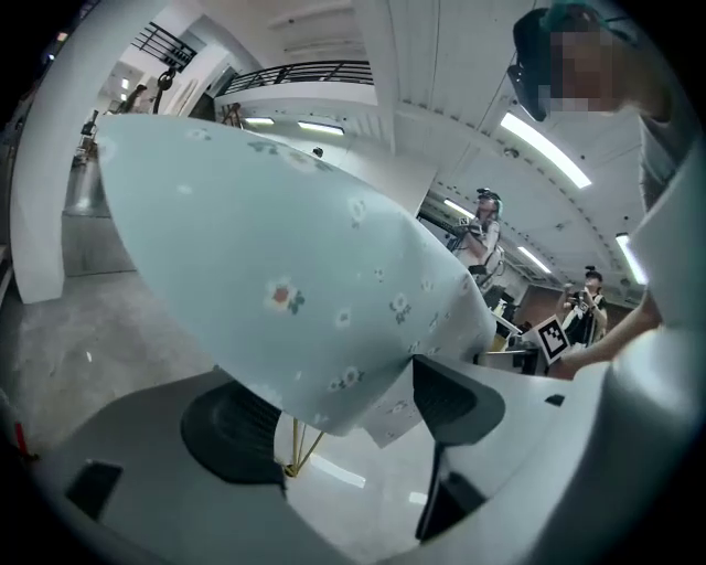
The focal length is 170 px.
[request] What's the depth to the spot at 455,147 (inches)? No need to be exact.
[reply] about 83in
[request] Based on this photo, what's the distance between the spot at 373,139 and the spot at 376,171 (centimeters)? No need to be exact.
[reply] about 83cm
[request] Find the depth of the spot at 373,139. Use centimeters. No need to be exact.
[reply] about 305cm
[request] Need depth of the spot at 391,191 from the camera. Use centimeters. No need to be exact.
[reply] about 314cm
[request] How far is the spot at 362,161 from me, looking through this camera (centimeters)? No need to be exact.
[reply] about 320cm
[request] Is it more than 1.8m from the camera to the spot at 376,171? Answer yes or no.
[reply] yes
